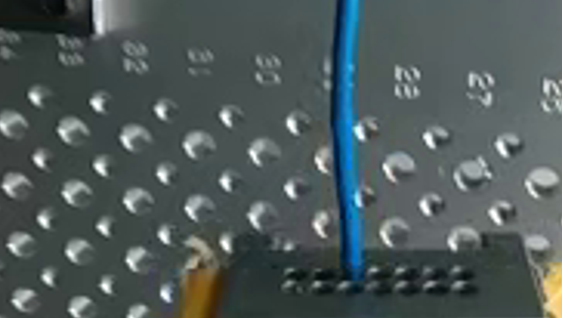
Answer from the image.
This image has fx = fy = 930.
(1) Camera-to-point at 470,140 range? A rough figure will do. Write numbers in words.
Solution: Ten inches
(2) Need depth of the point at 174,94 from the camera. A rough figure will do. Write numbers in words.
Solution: Eleven inches
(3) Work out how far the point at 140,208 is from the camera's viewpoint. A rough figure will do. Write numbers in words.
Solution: Eleven inches
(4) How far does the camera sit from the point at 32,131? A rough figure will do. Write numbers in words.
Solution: Eleven inches
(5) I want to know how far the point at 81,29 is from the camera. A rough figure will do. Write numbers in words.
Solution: Eleven inches
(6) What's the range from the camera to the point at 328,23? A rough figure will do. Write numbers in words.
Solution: Ten inches
